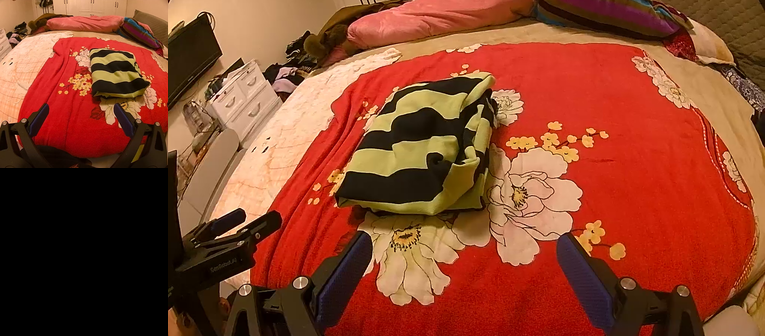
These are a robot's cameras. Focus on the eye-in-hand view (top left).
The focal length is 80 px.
> Let me check the distance from the spot at pixel column 53, row 35 to the folded shirt seen at column 116, row 73. Measure in centimetres.
72.8cm
> Nearer to camera: the blanket seen at column 68, row 116, or the spot at pixel column 60, row 48?
the blanket seen at column 68, row 116
> What is the distance between the spot at pixel column 34, row 70 and the blanket seen at column 68, row 116, measured point to point? Measure in centimetres.
27.3cm
